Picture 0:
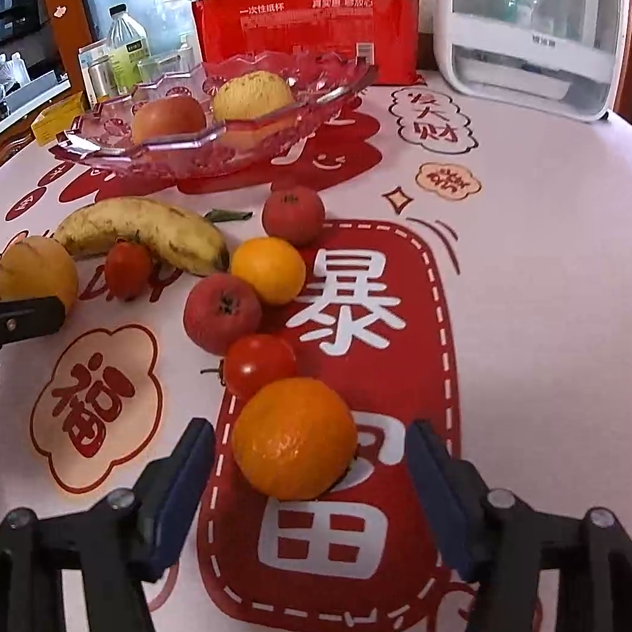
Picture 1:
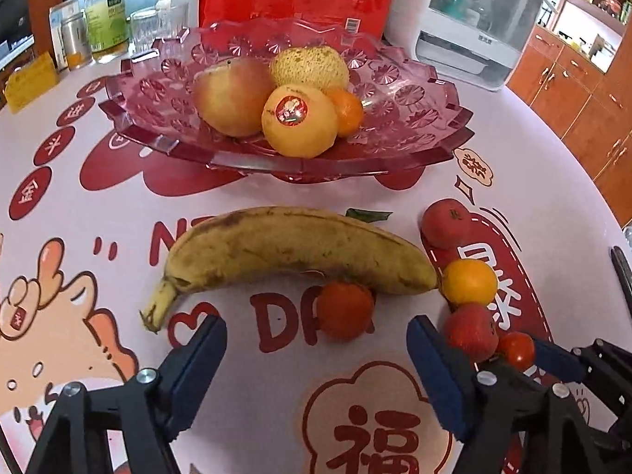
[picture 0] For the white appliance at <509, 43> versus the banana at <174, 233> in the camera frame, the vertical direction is up.
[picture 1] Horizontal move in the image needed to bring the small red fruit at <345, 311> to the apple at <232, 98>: left.
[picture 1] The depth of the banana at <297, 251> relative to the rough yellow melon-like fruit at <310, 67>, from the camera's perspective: closer.
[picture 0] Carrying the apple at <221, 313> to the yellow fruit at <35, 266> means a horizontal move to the left in the frame.
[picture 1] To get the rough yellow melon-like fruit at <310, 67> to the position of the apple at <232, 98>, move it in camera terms 2.1in left, 1.8in down and 1.1in back.
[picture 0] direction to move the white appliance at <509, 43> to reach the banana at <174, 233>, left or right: left
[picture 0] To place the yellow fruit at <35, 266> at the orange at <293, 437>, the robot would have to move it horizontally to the right in the image.
